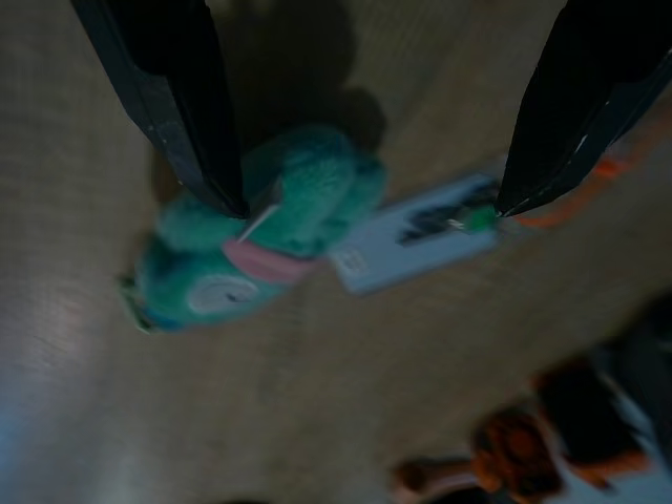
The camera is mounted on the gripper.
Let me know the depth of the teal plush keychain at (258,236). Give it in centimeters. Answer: 13.8cm.
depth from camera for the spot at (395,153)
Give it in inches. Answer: 7.0in.
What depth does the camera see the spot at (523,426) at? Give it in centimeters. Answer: 44.0cm.
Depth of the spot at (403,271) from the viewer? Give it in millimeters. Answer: 241mm.
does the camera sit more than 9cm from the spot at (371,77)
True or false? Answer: True.
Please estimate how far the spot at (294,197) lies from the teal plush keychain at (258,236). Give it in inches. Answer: 0.7in.
